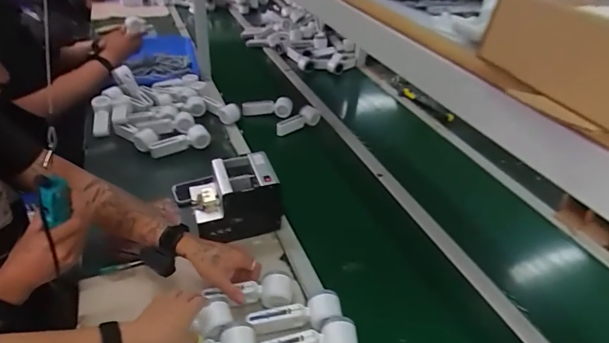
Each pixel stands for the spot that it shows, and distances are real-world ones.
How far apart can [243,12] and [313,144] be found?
96.3 centimetres

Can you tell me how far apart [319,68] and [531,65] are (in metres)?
1.270

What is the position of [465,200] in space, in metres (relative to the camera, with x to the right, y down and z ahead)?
(0.457, 0.084, 1.099)

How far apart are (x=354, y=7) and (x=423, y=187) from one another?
2.543 ft

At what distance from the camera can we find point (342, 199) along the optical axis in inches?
42.89

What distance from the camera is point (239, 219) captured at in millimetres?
812

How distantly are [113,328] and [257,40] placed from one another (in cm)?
132.5

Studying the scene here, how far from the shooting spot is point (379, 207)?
3.443ft

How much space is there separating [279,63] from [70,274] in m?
1.011

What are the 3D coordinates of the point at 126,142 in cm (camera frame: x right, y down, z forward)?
(-48.0, -7.9, 104.0)

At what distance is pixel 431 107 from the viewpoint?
1.330 meters

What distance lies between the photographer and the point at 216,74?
1.750 meters

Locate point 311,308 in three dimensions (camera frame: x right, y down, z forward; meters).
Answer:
(0.013, 0.245, 0.690)

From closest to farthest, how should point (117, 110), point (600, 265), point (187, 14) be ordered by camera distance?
1. point (600, 265)
2. point (117, 110)
3. point (187, 14)

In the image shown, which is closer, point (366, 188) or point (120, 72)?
point (366, 188)

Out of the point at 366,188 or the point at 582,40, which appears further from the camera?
the point at 366,188

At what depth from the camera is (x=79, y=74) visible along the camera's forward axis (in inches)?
44.66

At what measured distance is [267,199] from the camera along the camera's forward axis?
0.806m

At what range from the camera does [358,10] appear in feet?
1.556

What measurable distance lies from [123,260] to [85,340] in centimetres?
30.7

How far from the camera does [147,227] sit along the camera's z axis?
709 mm

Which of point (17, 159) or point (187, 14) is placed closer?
point (17, 159)

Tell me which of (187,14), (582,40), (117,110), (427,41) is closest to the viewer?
(582,40)
